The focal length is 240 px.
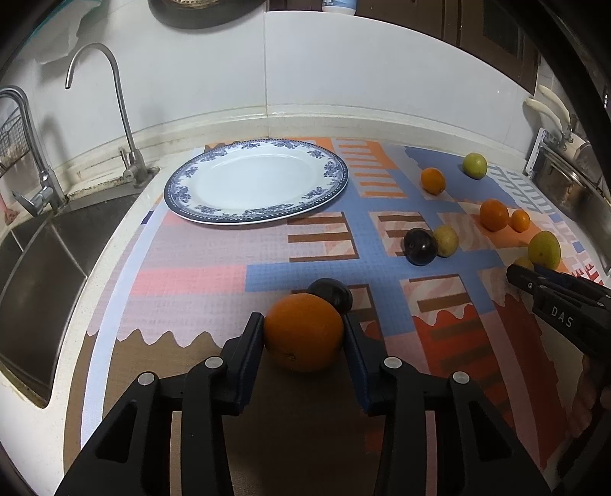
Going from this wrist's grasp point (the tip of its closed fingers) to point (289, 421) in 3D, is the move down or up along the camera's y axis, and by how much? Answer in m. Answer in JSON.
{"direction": "down", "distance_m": 0.049}

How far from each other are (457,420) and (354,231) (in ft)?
0.560

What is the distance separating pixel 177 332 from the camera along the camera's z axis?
132mm

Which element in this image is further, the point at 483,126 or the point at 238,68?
the point at 483,126

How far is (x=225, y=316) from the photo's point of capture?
0.143 m

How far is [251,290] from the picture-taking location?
157 mm

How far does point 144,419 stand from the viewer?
0.043 m

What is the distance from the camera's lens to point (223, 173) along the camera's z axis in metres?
0.271

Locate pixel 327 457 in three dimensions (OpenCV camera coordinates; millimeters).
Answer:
(12, 99, 86)

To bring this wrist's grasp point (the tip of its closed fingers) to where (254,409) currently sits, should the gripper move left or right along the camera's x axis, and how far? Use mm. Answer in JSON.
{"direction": "left", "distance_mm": 25}

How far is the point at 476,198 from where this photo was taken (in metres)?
0.265

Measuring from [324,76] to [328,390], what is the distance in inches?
16.76

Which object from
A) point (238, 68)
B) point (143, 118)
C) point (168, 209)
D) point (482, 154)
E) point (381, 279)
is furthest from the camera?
point (482, 154)

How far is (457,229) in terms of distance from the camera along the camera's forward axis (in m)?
0.209

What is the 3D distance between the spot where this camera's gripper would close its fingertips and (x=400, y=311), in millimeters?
68

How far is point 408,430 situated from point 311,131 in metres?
0.422

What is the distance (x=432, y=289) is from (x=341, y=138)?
326 millimetres

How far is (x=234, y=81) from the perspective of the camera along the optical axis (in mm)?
298

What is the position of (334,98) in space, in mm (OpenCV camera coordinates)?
(55, -280, 338)

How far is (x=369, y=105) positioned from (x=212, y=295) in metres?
0.405

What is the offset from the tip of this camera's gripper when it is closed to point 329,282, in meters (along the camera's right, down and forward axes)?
(0.016, -0.021, 0.006)

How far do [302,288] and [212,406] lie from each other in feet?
0.360

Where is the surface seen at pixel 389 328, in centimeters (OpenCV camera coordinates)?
(5.5, 4.4, 13.7)

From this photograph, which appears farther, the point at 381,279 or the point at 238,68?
the point at 238,68

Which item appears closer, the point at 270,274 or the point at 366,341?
the point at 366,341

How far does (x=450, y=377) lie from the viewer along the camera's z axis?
0.202 ft

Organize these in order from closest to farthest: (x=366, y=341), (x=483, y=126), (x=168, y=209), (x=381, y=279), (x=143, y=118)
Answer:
1. (x=366, y=341)
2. (x=381, y=279)
3. (x=168, y=209)
4. (x=143, y=118)
5. (x=483, y=126)
